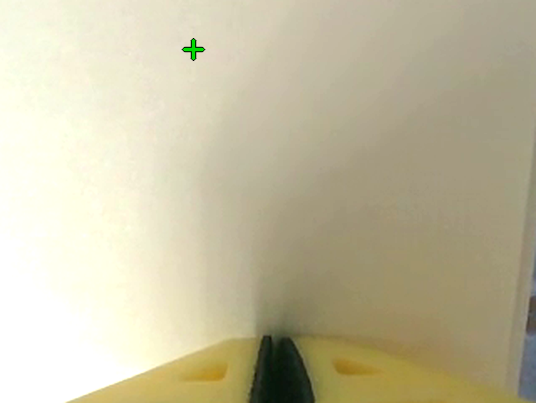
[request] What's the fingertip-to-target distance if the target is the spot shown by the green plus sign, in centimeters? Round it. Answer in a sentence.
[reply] That's about 5 centimetres.
